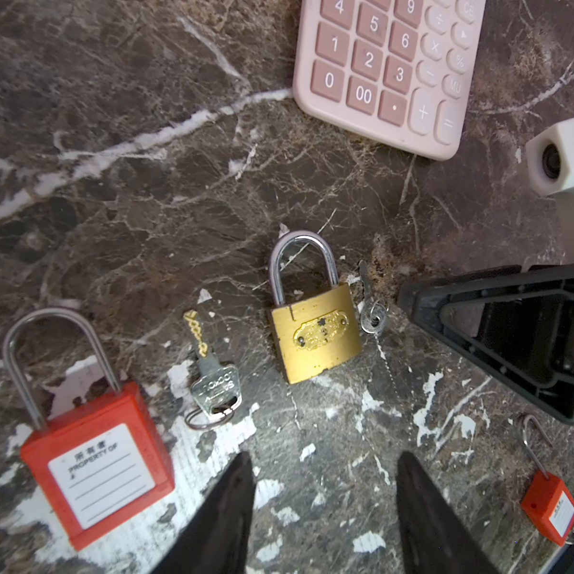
Compared with the right side of the image, does the left side show more or less of the red padlock near (550, 507)?
(1) more
(2) less
(2)
Would nudging the key near (215, 389) a little to the left in the camera's view make the gap between the key near (215, 389) and the gripper larger or smaller?
(1) larger
(2) smaller
(1)
If you widened the canvas to add room next to the key near (215, 389) on the side away from the red padlock near (550, 507), which edge would you extend, right or left?
(1) right
(2) left
(2)
If the red padlock near (550, 507) and the key near (215, 389) were towed in a line straight toward the camera, would the red padlock near (550, 507) be in front?
(1) no
(2) yes
(1)
Imagine walking toward the camera from a point far beyond both objects along its line of sight. Which would you reach first, the key near (215, 389) or the red padlock near (550, 507)?
(1) the key
(2) the red padlock
(2)
Sweeping a ruler's edge bottom-to-top across the picture, which object does it meet first, the red padlock near (550, 507) or the key near (215, 389)?
(1) the red padlock
(2) the key
(1)
